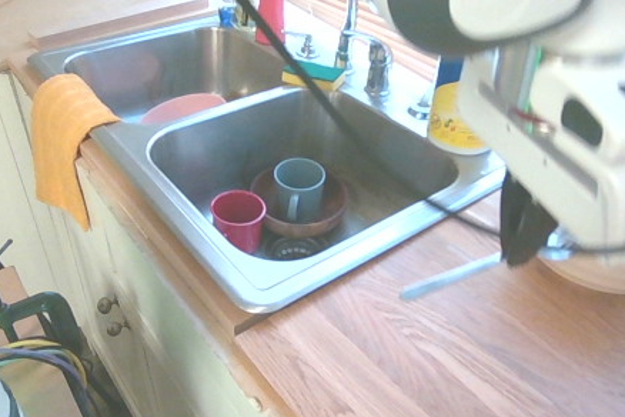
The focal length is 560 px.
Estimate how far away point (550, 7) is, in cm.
28.0
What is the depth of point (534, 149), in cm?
40.2
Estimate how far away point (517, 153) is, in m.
0.423
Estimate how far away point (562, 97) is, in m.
0.334
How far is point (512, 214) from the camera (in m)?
0.464
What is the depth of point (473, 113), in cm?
47.1
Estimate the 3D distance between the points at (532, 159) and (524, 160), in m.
0.011
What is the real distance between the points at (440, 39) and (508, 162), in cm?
19.9
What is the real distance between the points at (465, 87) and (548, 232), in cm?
13.5
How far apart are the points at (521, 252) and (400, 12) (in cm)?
27.2
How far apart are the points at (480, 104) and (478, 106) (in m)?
0.003
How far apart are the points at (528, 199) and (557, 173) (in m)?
0.057
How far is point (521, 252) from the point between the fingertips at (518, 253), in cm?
2.5
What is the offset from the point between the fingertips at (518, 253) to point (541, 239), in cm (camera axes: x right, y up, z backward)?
0.5, 1.5, 3.1
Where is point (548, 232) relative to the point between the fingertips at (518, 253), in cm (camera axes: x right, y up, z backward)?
0.8, 2.2, 3.7
